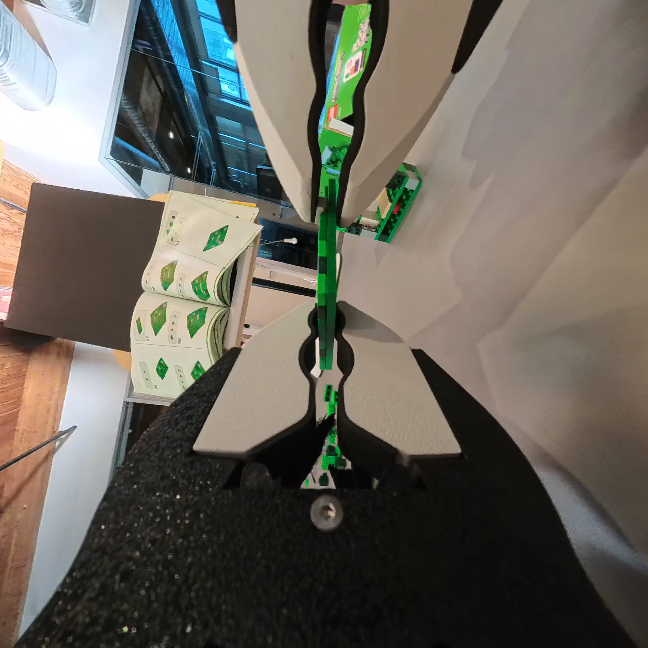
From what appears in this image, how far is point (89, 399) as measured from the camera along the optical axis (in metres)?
3.434

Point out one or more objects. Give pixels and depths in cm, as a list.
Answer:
- open instruction booklet (182, 298): 48.0 cm
- green lego box (345, 81): 37.2 cm
- table (526, 245): 12.4 cm
- dark board (77, 266): 51.4 cm
- flat green lego plate (326, 280): 9.0 cm

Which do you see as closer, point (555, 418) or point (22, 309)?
point (555, 418)

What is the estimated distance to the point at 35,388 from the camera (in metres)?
3.223

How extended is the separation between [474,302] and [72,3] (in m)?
3.736

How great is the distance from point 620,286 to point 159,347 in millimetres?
535

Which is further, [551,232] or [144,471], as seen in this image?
[551,232]

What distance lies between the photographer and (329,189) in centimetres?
11.5

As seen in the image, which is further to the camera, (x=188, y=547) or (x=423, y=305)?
(x=423, y=305)

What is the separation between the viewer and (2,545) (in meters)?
3.167

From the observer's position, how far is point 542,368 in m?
0.108

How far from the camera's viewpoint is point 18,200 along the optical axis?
273.8cm

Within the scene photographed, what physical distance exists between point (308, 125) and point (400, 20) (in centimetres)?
3.4

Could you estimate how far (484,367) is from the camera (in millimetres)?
135

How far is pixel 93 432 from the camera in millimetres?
3445

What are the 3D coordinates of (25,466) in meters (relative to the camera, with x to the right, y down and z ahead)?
(-3.520, 1.687, 3.209)

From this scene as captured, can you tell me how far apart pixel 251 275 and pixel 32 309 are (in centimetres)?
43.1

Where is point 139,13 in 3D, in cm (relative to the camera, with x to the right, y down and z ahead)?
(-201.9, -340.7, 298.2)
